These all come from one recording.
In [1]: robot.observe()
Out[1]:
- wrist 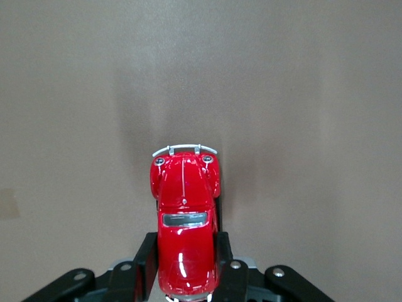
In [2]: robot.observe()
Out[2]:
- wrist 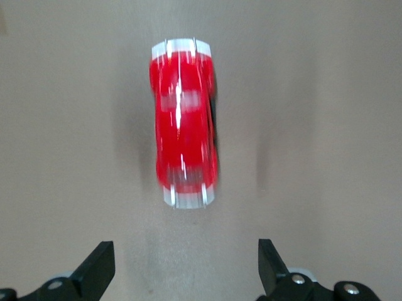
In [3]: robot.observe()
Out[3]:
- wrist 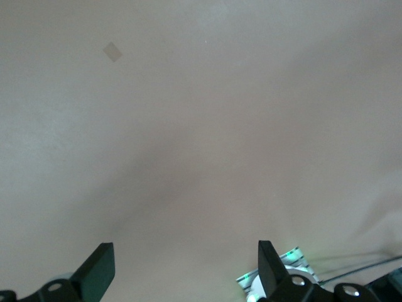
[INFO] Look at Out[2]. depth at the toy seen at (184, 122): 15.5cm
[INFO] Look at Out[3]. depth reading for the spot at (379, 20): 47.3cm
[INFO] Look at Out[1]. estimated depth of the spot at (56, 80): 16.5cm
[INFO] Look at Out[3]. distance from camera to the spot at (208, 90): 49.3cm
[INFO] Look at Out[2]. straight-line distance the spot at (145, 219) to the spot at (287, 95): 15.0cm
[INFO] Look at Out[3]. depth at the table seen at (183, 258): 63.1cm
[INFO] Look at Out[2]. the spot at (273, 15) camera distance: 17.9cm
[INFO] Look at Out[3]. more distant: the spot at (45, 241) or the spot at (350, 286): The spot at (45, 241)
